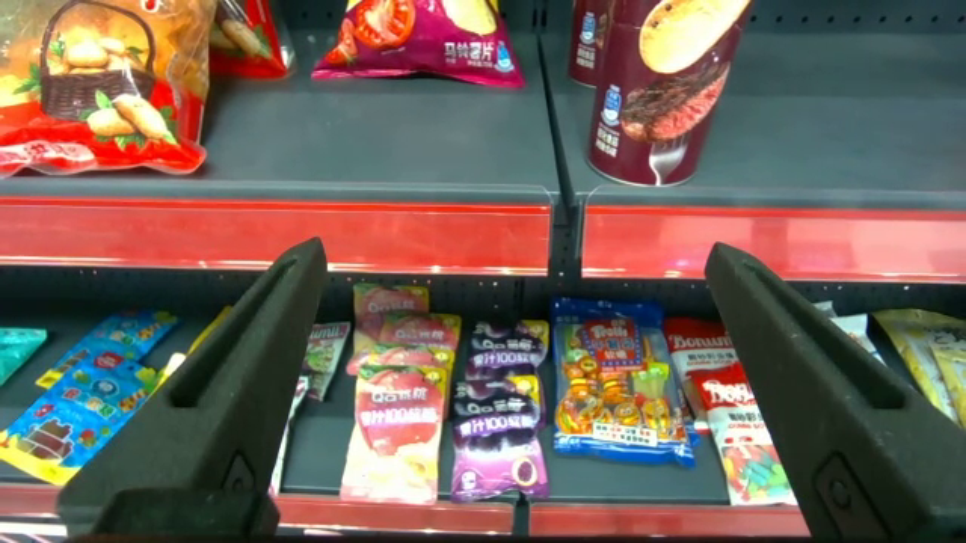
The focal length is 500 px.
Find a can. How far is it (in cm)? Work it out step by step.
Pixel: (672, 38)
Opposite edges: (600, 74), (718, 97)
Size in the image = √((718 - 600)² + (97 - 74)²) = 120 px
Physical size ≈ 6.1 cm
Depth = focal length · physical size / size in the image = 500 · 6.1 / 120 = 25.4 cm
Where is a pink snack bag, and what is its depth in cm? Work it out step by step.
Pixel: (403, 36)
Opposite edges: (338, 37), (510, 44)
Size in the image = √((510 - 338)² + (44 - 37)²) = 172 px
Physical size ≈ 13.1 cm
Depth = focal length · physical size / size in the image = 500 · 13.1 / 172 = 38.1 cm
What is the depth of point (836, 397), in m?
0.080
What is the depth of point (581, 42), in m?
0.377
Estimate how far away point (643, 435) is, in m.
0.579
